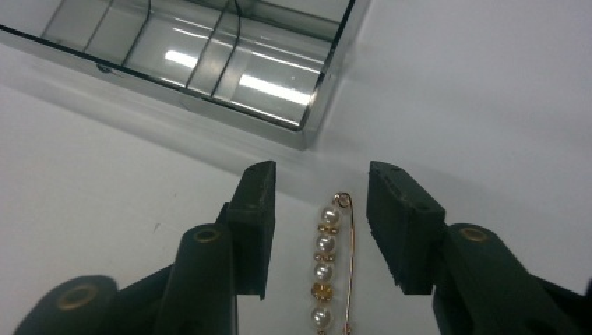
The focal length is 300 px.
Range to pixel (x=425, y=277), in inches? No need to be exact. Around 3 in.
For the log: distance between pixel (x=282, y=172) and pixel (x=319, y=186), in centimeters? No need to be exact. About 2 cm, straight-line.
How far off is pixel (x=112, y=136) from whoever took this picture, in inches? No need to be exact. It's about 7 in away.
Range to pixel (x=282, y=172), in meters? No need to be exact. It's 0.15 m away.
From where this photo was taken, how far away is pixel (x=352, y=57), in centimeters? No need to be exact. Depth: 16 cm.
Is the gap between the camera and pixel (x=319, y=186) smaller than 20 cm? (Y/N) Y
